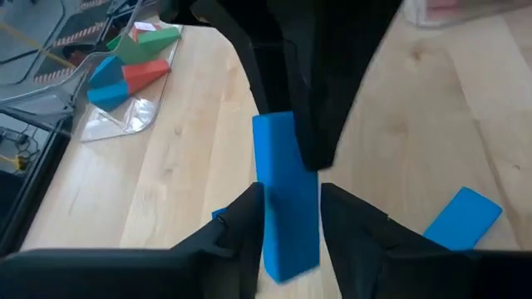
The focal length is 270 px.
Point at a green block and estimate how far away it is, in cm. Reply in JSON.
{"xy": [155, 40], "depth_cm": 39.3}
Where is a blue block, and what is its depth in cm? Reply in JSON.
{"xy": [291, 248], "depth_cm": 11.0}
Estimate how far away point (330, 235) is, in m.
0.097
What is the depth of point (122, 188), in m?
0.312
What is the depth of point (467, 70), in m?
0.229
